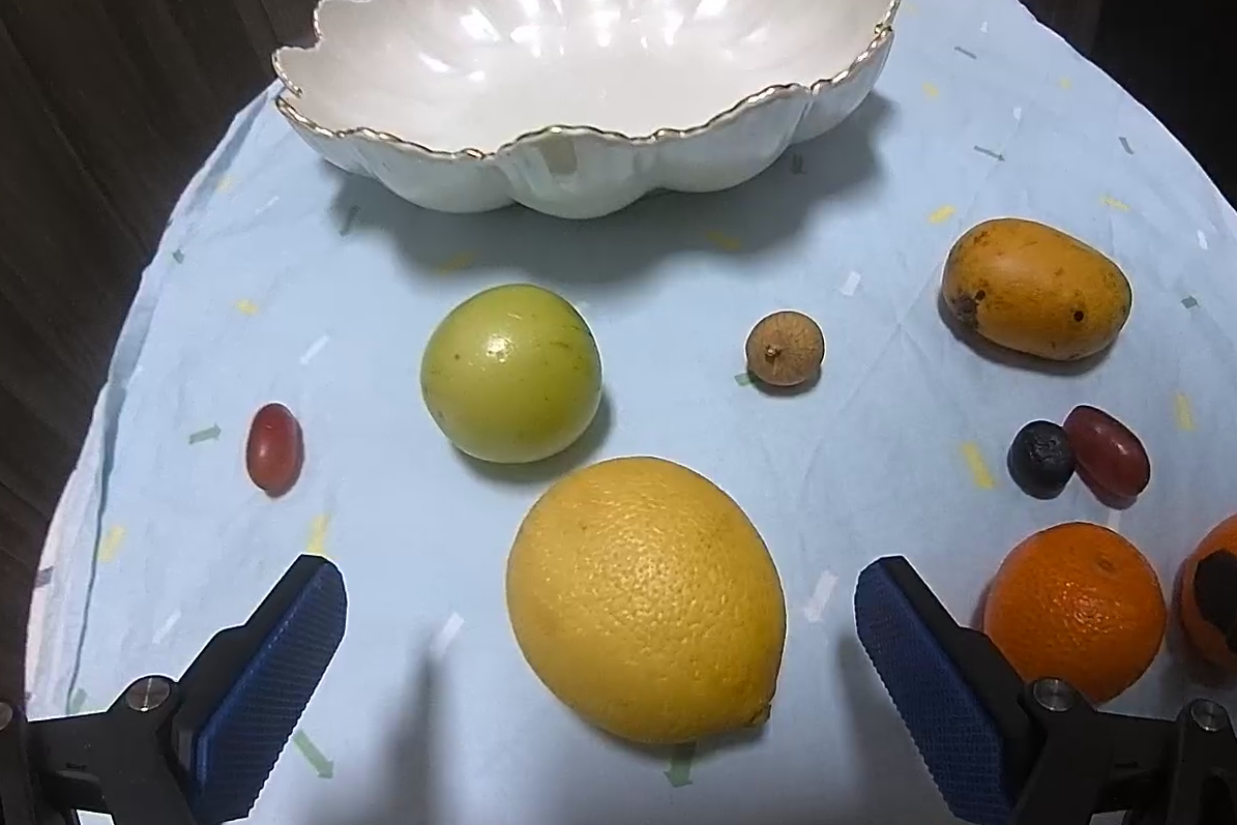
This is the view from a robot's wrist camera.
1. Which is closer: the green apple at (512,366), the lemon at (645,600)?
The lemon.
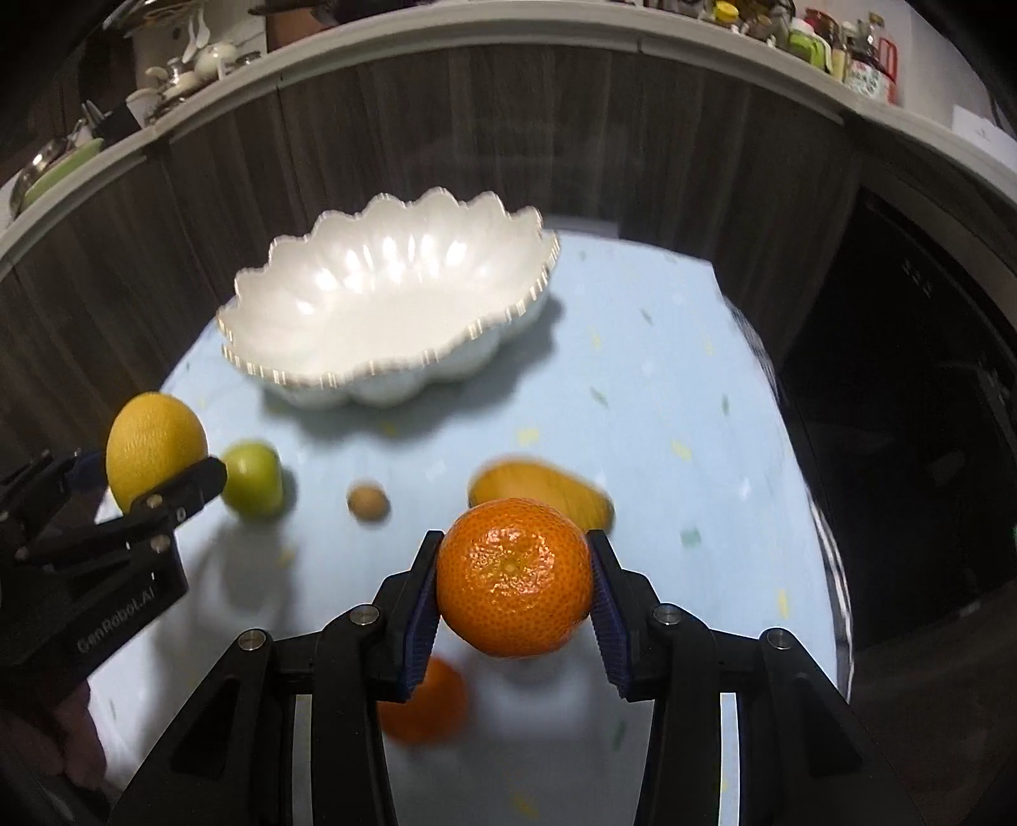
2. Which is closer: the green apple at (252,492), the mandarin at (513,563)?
The mandarin.
